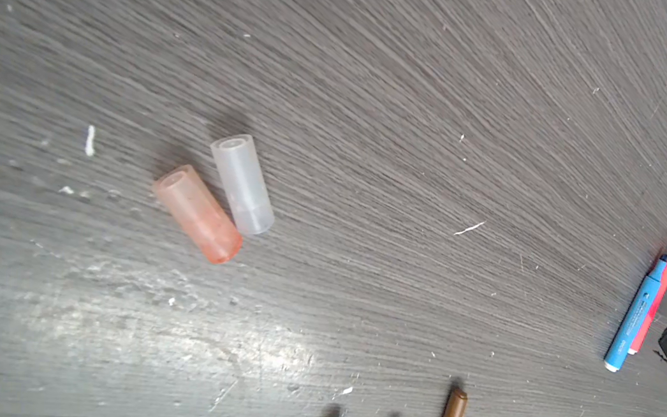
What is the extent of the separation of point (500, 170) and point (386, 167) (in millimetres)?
81

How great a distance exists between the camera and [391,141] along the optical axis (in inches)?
8.34

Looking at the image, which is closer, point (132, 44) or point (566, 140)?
point (132, 44)

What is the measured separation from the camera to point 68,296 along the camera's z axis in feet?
0.602

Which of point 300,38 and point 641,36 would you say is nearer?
point 300,38

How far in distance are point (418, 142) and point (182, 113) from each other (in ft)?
0.355

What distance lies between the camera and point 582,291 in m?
0.332

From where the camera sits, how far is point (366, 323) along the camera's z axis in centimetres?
24.6

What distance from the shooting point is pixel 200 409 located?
0.223 meters

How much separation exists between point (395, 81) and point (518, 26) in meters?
0.080

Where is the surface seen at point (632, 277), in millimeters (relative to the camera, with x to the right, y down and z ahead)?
(287, 62, 360)

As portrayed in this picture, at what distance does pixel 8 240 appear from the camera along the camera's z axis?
0.171 m

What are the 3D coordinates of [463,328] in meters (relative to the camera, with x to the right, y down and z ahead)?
(0.091, 0.078, 0.283)

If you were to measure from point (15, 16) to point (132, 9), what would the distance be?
3.0 centimetres

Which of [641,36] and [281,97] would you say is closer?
[281,97]

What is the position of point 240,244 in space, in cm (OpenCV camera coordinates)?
(-3.6, 1.4, 19.1)

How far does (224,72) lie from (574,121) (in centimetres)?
21.7

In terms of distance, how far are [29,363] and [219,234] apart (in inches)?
3.16

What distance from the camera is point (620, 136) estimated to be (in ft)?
0.929

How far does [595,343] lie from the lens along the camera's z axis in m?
0.373

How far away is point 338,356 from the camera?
0.246 meters

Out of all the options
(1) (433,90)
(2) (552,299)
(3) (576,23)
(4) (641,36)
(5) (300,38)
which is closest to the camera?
(5) (300,38)

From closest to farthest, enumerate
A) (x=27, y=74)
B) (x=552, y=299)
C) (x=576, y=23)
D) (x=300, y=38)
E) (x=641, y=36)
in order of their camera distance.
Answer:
(x=27, y=74)
(x=300, y=38)
(x=576, y=23)
(x=641, y=36)
(x=552, y=299)
